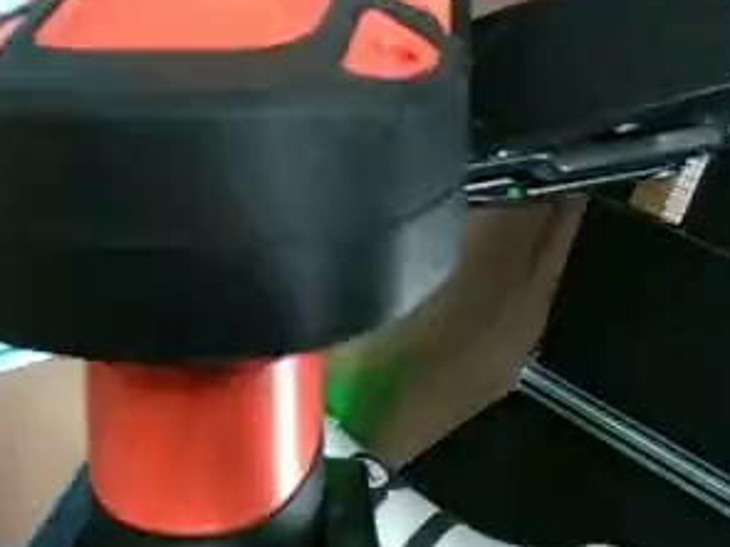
In the real scene, the spot at (570, 404) and the spot at (567, 92) are separated by 53.2 in, point to point.
Comparing how far the spot at (718, 342) and the spot at (144, 16) are from the camera, the farther is the spot at (718, 342).
From the lens, the spot at (11, 330) is about 3.5 in away.
